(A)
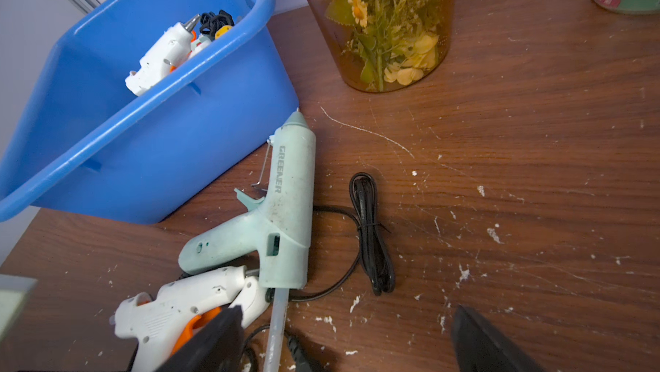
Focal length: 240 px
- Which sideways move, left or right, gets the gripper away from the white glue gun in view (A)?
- right
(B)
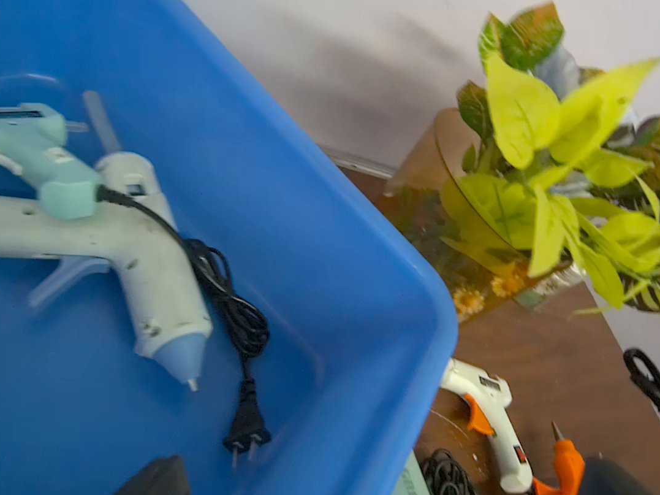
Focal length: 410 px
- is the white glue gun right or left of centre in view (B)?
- right
